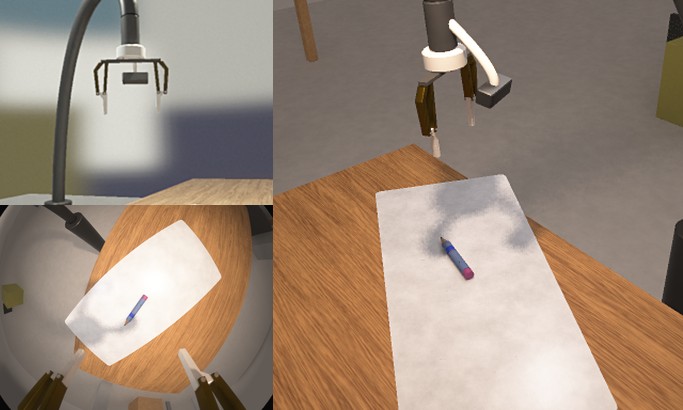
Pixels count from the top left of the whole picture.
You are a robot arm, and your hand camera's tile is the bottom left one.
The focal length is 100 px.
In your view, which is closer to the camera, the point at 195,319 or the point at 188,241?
the point at 188,241

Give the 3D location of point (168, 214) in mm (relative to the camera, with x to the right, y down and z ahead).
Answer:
(125, -358, 261)

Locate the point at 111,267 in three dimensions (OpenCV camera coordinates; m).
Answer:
(-0.086, -0.134, 0.318)

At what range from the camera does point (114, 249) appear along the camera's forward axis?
30.3cm

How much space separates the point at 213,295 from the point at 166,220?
350mm

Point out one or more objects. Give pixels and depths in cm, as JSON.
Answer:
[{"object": "marker", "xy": [136, 308], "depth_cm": 33.2}]

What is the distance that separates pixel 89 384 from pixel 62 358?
2.286 ft

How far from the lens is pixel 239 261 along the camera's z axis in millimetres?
286

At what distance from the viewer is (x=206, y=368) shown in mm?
1260

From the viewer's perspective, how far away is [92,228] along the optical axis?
35.3 cm

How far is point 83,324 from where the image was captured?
36.8 cm

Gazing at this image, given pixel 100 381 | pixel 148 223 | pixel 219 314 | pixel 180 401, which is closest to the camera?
pixel 148 223

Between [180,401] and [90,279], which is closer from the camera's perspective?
[90,279]

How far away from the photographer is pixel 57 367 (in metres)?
1.321

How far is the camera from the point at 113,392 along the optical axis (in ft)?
4.642

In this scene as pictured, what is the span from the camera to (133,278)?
0.325m

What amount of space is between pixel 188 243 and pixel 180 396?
2659mm

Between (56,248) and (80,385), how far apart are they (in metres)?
2.442
